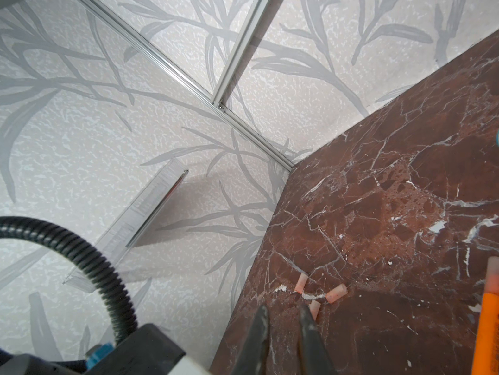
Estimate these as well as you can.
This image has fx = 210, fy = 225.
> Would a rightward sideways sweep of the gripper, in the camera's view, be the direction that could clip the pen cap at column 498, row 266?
yes
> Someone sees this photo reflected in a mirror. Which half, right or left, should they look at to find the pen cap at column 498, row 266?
left
